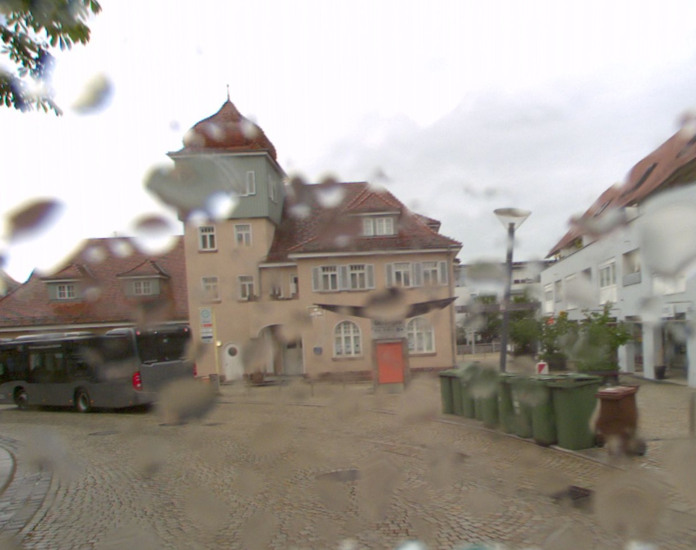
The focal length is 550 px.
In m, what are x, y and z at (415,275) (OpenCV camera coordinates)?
(3.83, 0.06, 30.20)

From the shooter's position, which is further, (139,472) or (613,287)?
(613,287)

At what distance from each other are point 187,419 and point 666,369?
22.7 meters

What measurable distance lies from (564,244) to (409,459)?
38.0 metres

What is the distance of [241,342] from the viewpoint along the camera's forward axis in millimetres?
34063

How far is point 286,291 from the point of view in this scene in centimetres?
3407

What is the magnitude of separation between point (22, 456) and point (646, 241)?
23488 mm

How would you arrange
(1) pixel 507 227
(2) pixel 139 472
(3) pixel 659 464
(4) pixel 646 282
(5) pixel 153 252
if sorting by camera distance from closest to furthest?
(3) pixel 659 464 < (2) pixel 139 472 < (1) pixel 507 227 < (4) pixel 646 282 < (5) pixel 153 252

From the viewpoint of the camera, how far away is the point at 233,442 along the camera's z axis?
12030 millimetres

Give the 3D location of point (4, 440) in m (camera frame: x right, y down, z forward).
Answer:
(-8.49, 4.20, 14.93)

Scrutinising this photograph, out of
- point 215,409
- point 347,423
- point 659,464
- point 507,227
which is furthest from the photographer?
point 215,409

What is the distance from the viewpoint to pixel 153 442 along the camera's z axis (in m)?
12.5

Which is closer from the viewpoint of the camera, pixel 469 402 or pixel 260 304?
pixel 469 402

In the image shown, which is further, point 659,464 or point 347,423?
point 347,423

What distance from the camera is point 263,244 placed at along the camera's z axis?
3447 centimetres

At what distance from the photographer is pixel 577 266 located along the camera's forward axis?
3523 centimetres

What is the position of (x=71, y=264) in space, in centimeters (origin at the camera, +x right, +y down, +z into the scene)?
(-1814, -41, 4089)

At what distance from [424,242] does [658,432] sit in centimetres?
2246

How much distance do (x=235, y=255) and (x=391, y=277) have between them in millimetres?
9963

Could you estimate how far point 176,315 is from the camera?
35.6 metres

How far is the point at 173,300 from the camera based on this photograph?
37410 mm

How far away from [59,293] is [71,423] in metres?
21.6

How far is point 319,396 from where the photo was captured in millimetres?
21364
